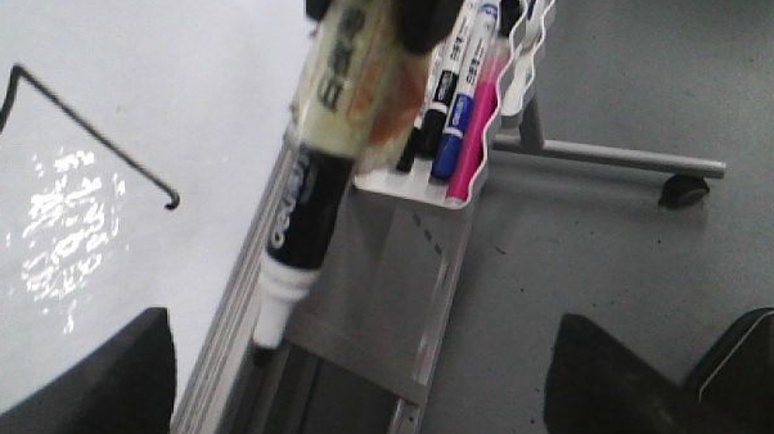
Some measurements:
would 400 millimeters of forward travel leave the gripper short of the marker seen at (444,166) no
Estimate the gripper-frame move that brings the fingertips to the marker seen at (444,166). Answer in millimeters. right 60 millimeters; down 73 millimeters; forward 308 millimeters
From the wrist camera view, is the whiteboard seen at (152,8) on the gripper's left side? yes
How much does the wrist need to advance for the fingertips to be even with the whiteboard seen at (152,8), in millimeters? 179 millimeters
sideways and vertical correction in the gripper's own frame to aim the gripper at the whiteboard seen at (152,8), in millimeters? left 86 millimeters; up 44 millimeters
